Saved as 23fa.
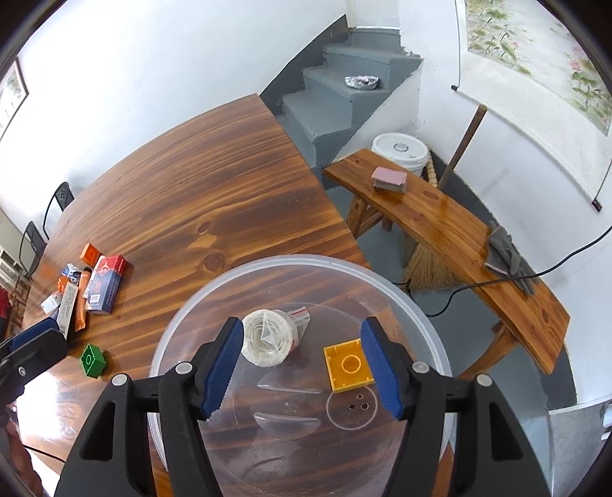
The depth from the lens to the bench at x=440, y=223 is 22.8 in.
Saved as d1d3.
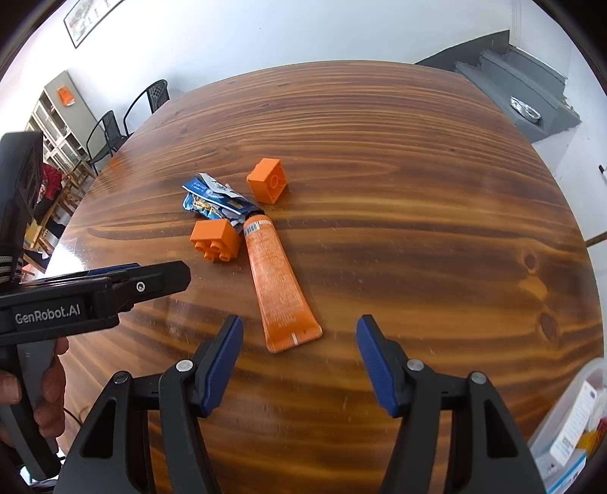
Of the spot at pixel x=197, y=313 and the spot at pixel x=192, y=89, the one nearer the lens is the spot at pixel x=197, y=313.
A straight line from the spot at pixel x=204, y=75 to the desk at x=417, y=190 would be 82.6 in long.
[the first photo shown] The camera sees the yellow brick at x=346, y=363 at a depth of 5.7 in.
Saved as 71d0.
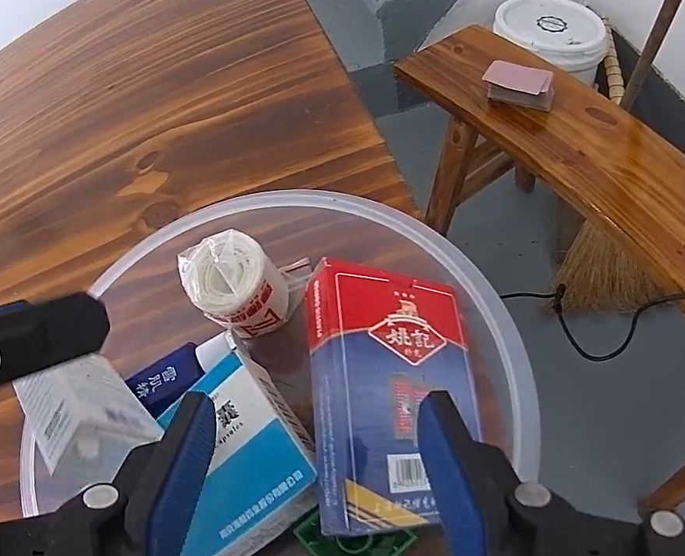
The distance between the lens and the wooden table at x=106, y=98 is 15.8 in.
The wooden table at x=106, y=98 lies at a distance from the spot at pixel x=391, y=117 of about 42.1 in.
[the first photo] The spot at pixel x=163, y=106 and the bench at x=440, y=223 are 78.6 in apart.
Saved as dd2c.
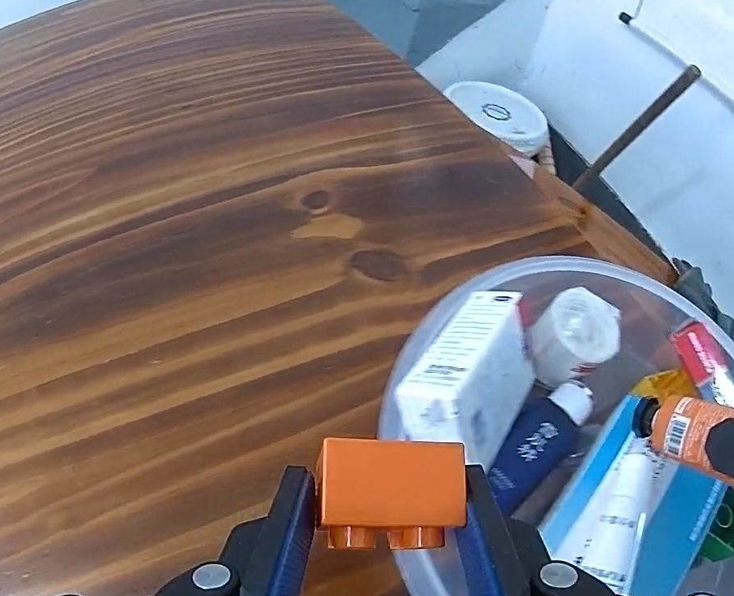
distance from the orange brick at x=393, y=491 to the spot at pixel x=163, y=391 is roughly 6.2 in
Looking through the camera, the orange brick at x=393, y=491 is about 3.8 in away.
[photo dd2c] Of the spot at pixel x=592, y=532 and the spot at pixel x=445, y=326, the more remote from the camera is the spot at pixel x=445, y=326.
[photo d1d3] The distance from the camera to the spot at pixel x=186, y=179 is 10.7 in.
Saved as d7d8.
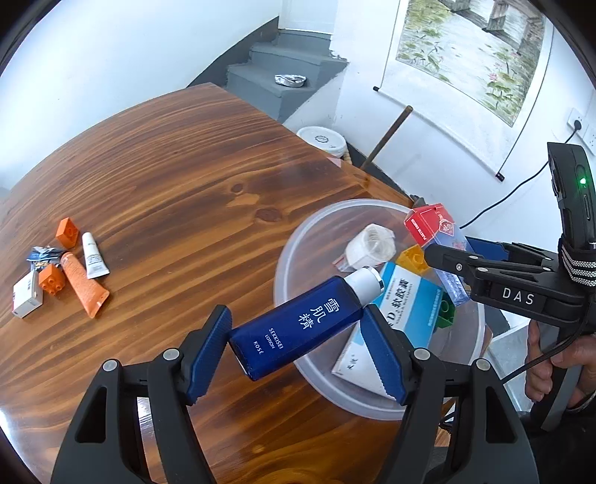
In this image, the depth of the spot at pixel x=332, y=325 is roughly 4.1 in.
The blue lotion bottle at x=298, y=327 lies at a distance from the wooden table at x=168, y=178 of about 11.8 in.
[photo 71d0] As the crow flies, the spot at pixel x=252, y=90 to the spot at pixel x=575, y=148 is 19.8 in.
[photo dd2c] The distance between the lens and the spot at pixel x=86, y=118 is 13.9 in.
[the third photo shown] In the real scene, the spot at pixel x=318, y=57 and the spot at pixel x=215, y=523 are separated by 12.7 in, point to point.
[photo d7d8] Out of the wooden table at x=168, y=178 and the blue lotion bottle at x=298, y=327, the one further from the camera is the wooden table.
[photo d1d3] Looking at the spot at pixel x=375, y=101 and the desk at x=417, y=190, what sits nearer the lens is the desk at x=417, y=190.
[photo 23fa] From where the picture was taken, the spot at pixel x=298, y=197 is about 10.8 in away.
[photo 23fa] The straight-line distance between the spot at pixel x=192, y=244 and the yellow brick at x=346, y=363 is 8.8 in.
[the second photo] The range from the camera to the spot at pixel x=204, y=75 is 54.3 in.
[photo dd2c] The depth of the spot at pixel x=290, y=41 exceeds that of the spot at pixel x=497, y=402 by 10.6 in.
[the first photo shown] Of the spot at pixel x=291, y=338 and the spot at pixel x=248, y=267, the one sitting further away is the spot at pixel x=248, y=267.
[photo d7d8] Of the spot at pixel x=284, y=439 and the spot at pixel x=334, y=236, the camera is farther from the spot at pixel x=334, y=236.
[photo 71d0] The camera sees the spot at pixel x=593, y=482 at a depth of 31.1 in.
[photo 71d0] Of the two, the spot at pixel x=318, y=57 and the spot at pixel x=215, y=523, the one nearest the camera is the spot at pixel x=215, y=523.
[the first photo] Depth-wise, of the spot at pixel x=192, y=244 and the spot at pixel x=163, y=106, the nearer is the spot at pixel x=192, y=244.
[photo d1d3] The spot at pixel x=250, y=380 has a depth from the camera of 5.6 in.
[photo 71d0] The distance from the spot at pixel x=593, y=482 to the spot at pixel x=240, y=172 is 34.7 in.
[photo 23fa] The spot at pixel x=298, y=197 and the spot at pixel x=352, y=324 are 6.5 in apart.
